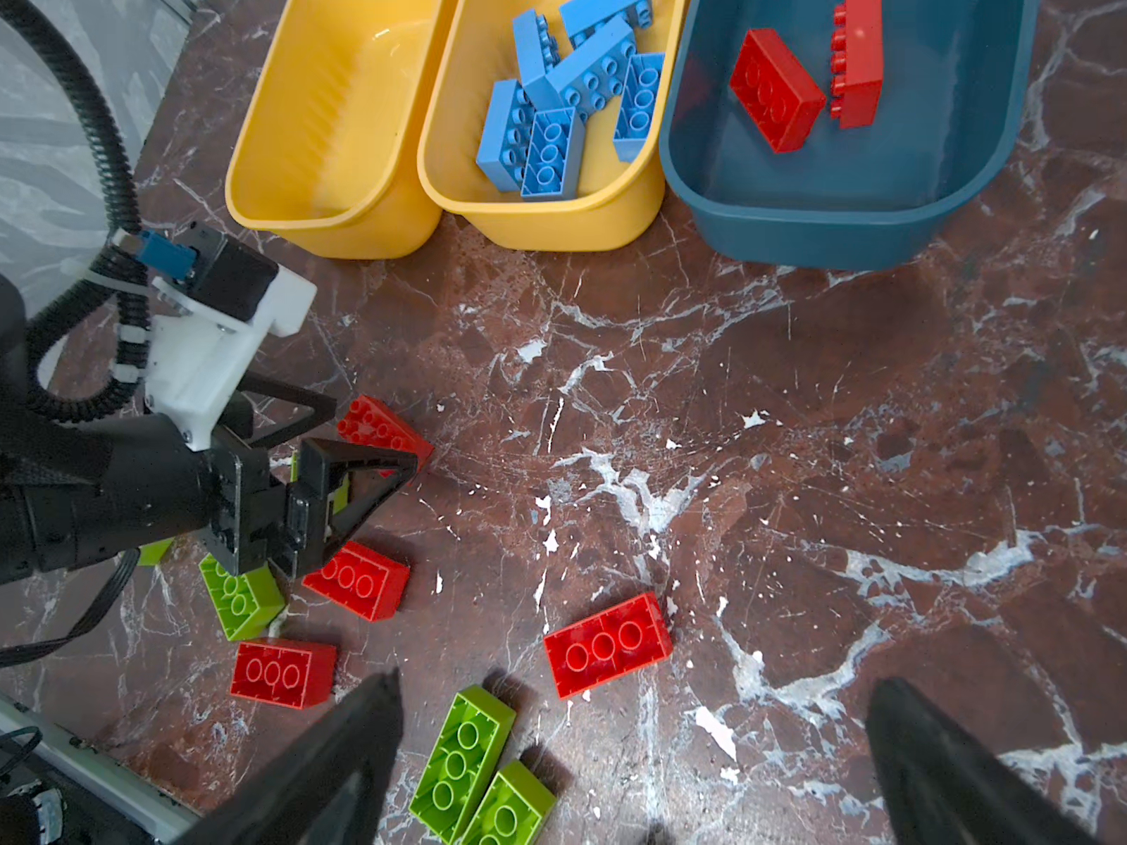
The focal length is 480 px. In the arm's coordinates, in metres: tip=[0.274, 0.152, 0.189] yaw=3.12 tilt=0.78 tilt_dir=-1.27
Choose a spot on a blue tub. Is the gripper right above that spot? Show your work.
Blue tub: pixel (962, 86)
Going straight down, the gripper lands at: (722, 610)
Gap right in the image ≈ 0.154 m
Gap up in the image ≈ 0.270 m
Image right, in the arm's axes = (cos(yaw), sin(yaw)) = (cos(3.12), sin(3.12)) = (-1.000, 0.022)
Image up, in the arm's axes = (-sin(yaw), cos(yaw)) = (-0.022, -1.000)
Move = gap right × image right + gap up × image up = 0.154 × (-1.000, 0.022) + 0.270 × (-0.022, -1.000) = (-0.160, -0.267) m
Goal = tip + move = (0.274, 0.152) + (-0.160, -0.267) = (0.114, -0.115) m
Length of the move = √((-0.160)² + (-0.267)²) = 0.311 m
Lined up (within 0.02 m)? 0.311 ≥ 0.02, so no
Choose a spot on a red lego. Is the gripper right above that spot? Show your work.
Red lego: pixel (619, 641)
Going straight down, the gripper lands at: (722, 610)
Gap right in the image ≈ -0.054 m
Gap up in the image ≈ -0.014 m
Image right, in the arm's axes = (cos(yaw), sin(yaw)) = (cos(3.12), sin(3.12)) = (-1.000, 0.022)
Image up, in the arm's axes = (-sin(yaw), cos(yaw)) = (-0.022, -1.000)
Move = gap right × image right + gap up × image up = -0.054 × (-1.000, 0.022) + (-0.014) × (-0.022, -1.000) = (0.054, 0.013) m
Goal = tip + move = (0.274, 0.152) + (0.054, 0.013) = (0.328, 0.165) m
Length of the move = √(0.054² + 0.013²) = 0.056 m
Lined up (within 0.02 m)? 0.056 ≥ 0.02, so no
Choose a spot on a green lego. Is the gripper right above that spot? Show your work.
Green lego: pixel (478, 723)
Going straight down, the gripper lands at: (722, 610)
Gap right in the image ≈ -0.137 m
Gap up in the image ≈ -0.057 m
Image right, in the arm's axes = (cos(yaw), sin(yaw)) = (cos(3.12), sin(3.12)) = (-1.000, 0.022)
Image up, in the arm's axes = (-sin(yaw), cos(yaw)) = (-0.022, -1.000)
Move = gap right × image right + gap up × image up = -0.137 × (-1.000, 0.022) + (-0.057) × (-0.022, -1.000) = (0.138, 0.054) m
Goal = tip + move = (0.274, 0.152) + (0.138, 0.054) = (0.412, 0.206) m
Length of the move = √(0.138² + 0.054²) = 0.148 m
Lined up (within 0.02 m)? 0.148 ≥ 0.02, so no
